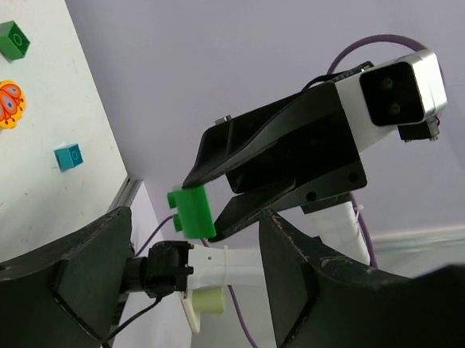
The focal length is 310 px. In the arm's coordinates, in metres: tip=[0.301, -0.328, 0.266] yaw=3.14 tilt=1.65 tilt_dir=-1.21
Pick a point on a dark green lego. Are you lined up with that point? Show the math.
Dark green lego: at (9, 40)
Spot straight below the gripper: left of the image
Gap right in the image ≈ -0.102 m (as if seen from straight overhead; perspective puts the point's pixel right of the landing spot)
Gap up in the image ≈ 0.275 m
Image right, in the arm's axes = (cos(yaw), sin(yaw)) = (cos(3.14), sin(3.14)) = (-1.000, 0.002)
Image up, in the arm's axes = (-sin(yaw), cos(yaw)) = (-0.002, -1.000)
Move = gap right × image right + gap up × image up = -0.102 × (-1.000, 0.002) + 0.275 × (-0.002, -1.000) = (0.101, -0.275) m
New position = tip + move = (0.301, -0.328) + (0.101, -0.275) = (0.402, -0.603) m
Length of the move = √(0.101² + (-0.275)²) = 0.293 m
Lined up (within 0.02 m)? 0.293 ≥ 0.02, so no
